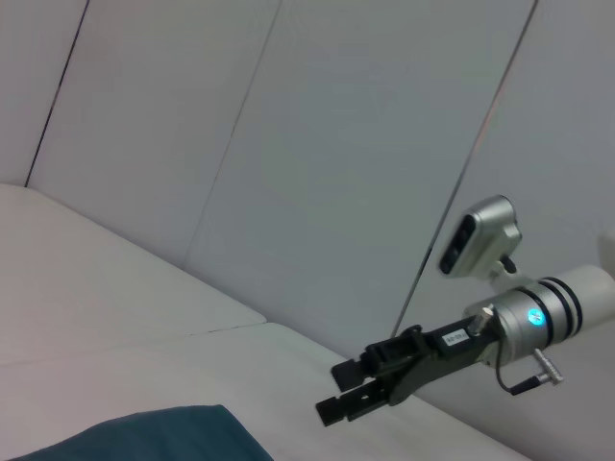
> Let me check the distance from the surface at (439,204) to the surface at (597,149). Use meters. Number only.
0.208
> Let me check the distance from the surface at (485,268) to the surface at (400,156). Use meters. Number only.
0.335
> Let me check the distance from the surface at (602,139) to the surface at (24,313). Use meters. Number only.
0.707
> What distance separates the surface at (24,313) from the camera in meters? Number only.
0.597
> Report the depth value at the surface at (400,156). Use meters. Number only.
0.862
> From where the camera sits, does the surface at (439,204) lie nearer than the surface at (485,268)? Return a boolean.
False
